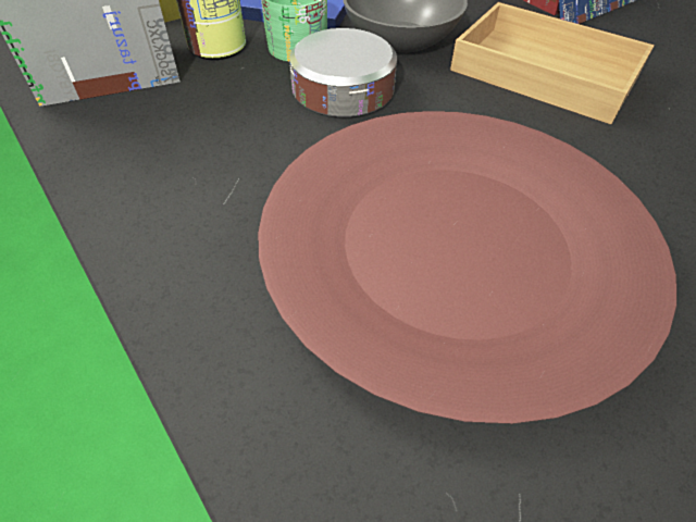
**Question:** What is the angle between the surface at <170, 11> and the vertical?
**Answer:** approximately 0°

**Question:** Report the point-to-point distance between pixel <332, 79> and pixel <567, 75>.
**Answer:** approximately 18 centimetres

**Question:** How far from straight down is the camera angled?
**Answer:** approximately 40°

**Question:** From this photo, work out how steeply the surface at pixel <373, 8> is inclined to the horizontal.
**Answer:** approximately 50°

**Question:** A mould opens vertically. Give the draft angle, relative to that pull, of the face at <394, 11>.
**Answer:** approximately 47°

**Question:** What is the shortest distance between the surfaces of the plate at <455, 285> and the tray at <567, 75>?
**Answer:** approximately 7 centimetres

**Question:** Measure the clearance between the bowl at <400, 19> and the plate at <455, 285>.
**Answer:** approximately 9 centimetres

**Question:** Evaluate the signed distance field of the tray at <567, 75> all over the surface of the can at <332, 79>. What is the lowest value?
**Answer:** approximately 6 centimetres

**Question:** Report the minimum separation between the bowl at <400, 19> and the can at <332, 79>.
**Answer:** approximately 1 centimetre

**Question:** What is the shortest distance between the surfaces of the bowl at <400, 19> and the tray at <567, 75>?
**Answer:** approximately 1 centimetre

